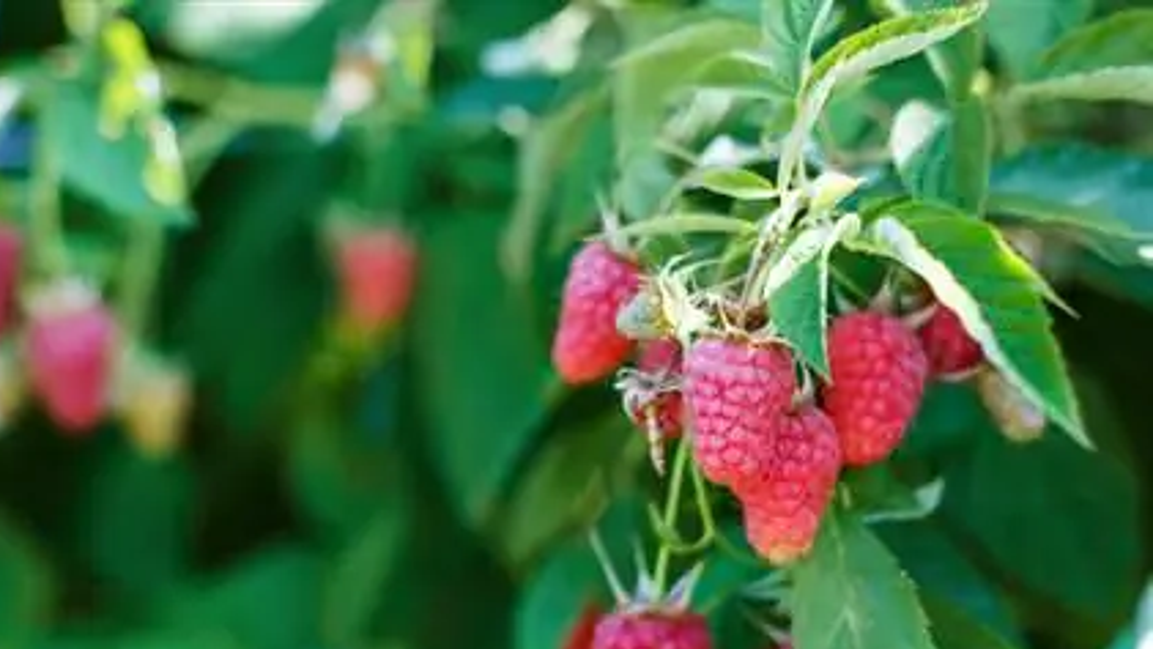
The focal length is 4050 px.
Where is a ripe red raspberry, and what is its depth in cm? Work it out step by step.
Location: (792, 488)
Opposite edges: (768, 560), (817, 409)
Apparent size = √((817 - 768)² + (560 - 409)²) = 159 px
Actual size ≈ 2.3 cm
Depth = focal length · actual size / apparent size = 4050 · 2.3 / 159 = 58.6 cm
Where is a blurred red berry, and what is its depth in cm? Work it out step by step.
Location: (376, 275)
Opposite edges: (376, 228), (376, 329)
Apparent size = 329 - 228 = 101 px
Actual size ≈ 2.3 cm
Depth = focal length · actual size / apparent size = 4050 · 2.3 / 101 = 92.2 cm
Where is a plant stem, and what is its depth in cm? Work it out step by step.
Location: (672, 516)
Opposite edges: (658, 590), (683, 442)
Apparent size = √((683 - 658)² + (590 - 442)²) = 150 px
Actual size ≈ 2.3 cm
Depth = focal length · actual size / apparent size = 4050 · 2.3 / 150 = 62.1 cm
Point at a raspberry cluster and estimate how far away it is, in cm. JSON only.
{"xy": [15, 340], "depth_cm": 91.9}
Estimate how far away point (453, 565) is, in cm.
100.2
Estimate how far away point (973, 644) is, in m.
0.626
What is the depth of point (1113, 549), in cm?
75.4
